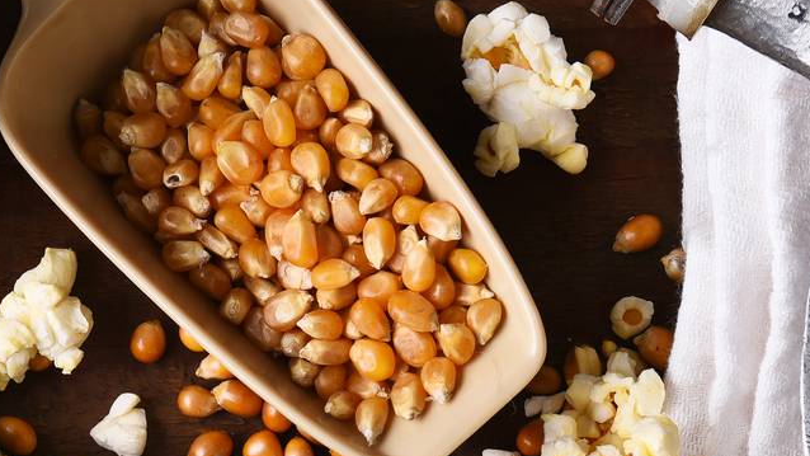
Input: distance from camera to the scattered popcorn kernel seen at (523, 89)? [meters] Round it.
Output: It's about 0.46m away.
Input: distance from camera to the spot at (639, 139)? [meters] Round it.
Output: It's about 0.47m away.
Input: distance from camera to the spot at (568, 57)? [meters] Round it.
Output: It's about 0.47m away.
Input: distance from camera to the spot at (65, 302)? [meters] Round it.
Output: It's about 0.46m away.
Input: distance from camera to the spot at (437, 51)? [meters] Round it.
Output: It's about 0.47m away.
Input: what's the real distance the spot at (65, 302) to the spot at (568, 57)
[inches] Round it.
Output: The distance is about 4in.
